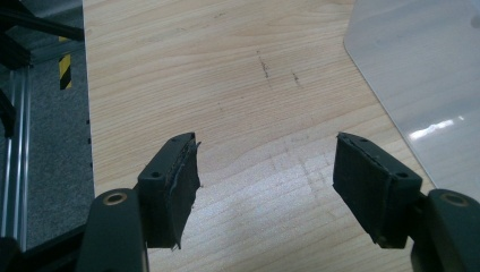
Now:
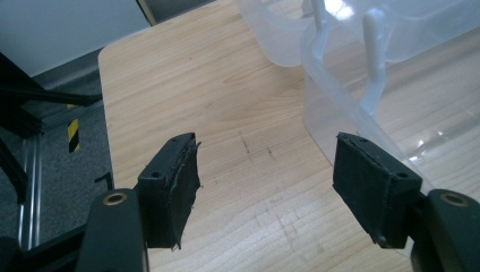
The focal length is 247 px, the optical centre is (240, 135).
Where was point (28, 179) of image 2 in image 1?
[16, 113]
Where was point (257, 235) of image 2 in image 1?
[271, 180]
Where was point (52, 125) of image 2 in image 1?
[42, 58]
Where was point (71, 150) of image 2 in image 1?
[63, 87]
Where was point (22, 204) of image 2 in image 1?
[9, 138]
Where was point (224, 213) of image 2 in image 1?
[229, 149]
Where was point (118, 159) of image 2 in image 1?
[96, 72]
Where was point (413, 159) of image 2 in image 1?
out of view
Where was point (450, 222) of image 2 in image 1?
on the gripper
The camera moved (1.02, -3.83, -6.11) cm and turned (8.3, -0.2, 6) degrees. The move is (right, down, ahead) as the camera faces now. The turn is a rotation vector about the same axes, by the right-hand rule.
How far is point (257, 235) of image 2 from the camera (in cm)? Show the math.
Same point in image 1: (271, 180)
Lens distortion: small
Without the rotation = (271, 180) rotated by (-8.3, 0.2, -6) degrees = (280, 214)
Shift in x = 280 - 257 = 23 px
Pixels from centre = 280 - 240 = 40 px
Depth = (focal length × move right - pixels from centre × move ahead) / shift = (247 × 1.02 - 40 × (-6.11)) / 23 = (251.94 - (-244.4)) / 23 = 496.34 / 23 = 21.6 cm
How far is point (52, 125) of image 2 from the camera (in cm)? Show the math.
Same point in image 1: (42, 58)
Lens distortion: small
Without the rotation = (42, 58) rotated by (-8.3, 0.2, -6) degrees = (44, 116)
Shift in y = 116 - 125 = -9 px, too small to triangulate
Depth by eye ≈ 116.5 cm
